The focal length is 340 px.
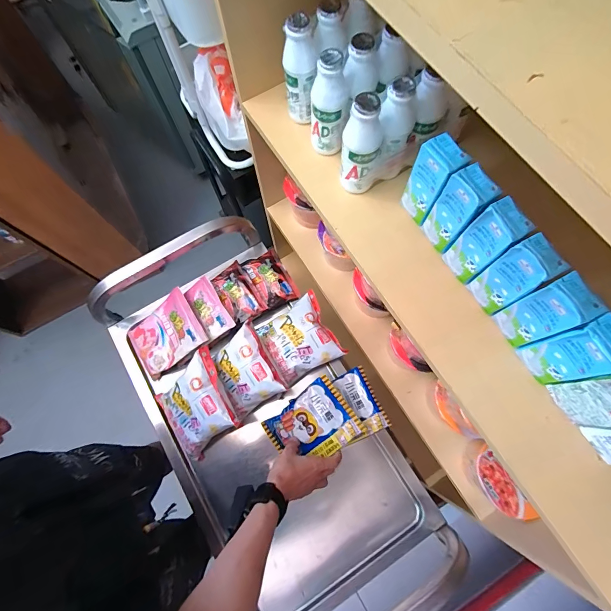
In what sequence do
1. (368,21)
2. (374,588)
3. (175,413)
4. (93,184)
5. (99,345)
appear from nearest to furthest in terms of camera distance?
(368,21) → (175,413) → (374,588) → (99,345) → (93,184)

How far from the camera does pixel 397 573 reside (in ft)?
2.740

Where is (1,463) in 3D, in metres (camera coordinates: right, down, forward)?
(-0.447, 0.233, 0.504)

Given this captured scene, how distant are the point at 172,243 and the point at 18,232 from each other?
2.363ft

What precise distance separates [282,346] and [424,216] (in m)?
0.358

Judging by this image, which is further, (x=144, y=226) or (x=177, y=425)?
(x=144, y=226)

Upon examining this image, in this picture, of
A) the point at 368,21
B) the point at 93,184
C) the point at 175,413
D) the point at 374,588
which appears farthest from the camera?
the point at 93,184

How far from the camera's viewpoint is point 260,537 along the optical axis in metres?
0.442

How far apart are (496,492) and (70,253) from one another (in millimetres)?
1363

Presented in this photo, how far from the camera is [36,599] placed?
0.958ft

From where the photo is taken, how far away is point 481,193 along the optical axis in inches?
14.99

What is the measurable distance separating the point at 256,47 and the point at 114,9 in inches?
37.60

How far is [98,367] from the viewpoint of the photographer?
1576 millimetres

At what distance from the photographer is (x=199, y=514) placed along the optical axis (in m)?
0.699

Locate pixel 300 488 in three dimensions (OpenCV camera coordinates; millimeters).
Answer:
(-8, 305, 569)

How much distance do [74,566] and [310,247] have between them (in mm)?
687

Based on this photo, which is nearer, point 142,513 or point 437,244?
point 437,244

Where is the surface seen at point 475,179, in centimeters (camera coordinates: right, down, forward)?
(19.3, -14.2, 38.8)

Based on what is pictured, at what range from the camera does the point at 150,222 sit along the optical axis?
75.99 inches

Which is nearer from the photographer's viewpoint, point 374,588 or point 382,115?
point 382,115

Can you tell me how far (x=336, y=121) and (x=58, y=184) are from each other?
820mm

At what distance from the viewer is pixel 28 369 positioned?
4.899 feet

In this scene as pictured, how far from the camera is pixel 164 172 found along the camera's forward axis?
1843mm
